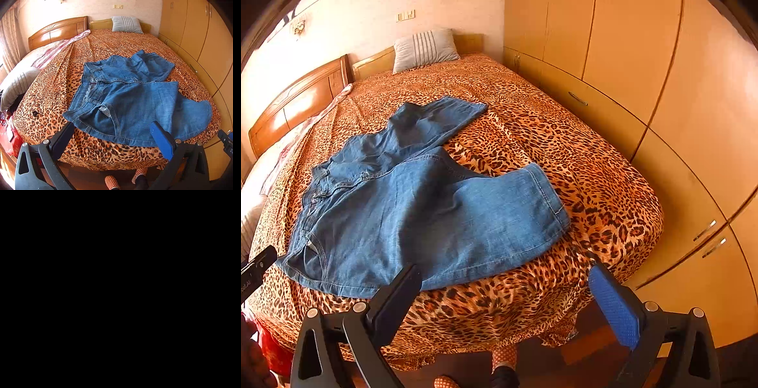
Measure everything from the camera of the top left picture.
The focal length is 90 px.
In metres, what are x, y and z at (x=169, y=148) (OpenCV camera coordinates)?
(0.053, 0.049, 0.060)

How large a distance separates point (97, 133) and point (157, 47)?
90.1cm

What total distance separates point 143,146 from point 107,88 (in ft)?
0.74

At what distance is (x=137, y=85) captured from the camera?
0.33m

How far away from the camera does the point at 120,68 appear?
41.2 cm

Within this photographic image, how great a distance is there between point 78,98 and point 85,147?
17.3cm

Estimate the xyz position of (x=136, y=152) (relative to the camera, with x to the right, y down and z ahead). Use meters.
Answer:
(0.065, 0.155, 0.203)

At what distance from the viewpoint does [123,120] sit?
0.831ft

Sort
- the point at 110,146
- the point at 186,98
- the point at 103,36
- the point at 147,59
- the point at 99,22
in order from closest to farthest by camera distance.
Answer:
the point at 110,146, the point at 186,98, the point at 147,59, the point at 103,36, the point at 99,22

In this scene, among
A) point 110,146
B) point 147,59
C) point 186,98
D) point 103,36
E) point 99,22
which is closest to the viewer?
point 110,146

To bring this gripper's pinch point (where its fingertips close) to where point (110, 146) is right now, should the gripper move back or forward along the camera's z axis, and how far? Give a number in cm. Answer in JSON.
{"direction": "forward", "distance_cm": 8.4}

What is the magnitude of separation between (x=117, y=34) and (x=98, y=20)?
763 millimetres

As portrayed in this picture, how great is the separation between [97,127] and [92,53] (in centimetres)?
49.8

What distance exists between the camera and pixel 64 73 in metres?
0.42

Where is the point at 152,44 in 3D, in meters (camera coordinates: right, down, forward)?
(0.420, -0.542, 0.763)

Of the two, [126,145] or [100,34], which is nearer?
[126,145]

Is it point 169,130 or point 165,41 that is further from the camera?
point 165,41

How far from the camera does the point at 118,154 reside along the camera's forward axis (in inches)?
7.95

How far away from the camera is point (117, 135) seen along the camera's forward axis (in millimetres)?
226

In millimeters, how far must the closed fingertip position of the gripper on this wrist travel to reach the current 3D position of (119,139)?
119

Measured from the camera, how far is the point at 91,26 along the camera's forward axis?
1.34 m

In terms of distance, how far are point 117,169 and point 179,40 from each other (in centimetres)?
152.9

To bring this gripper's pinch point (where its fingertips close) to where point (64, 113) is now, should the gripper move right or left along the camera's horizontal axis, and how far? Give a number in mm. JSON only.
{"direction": "left", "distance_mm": 135}

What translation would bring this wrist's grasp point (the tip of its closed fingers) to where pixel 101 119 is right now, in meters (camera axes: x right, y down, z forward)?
(-0.031, 0.032, 0.116)

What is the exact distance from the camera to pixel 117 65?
1.380 ft

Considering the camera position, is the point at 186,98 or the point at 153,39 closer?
the point at 186,98

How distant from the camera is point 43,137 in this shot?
20.9cm
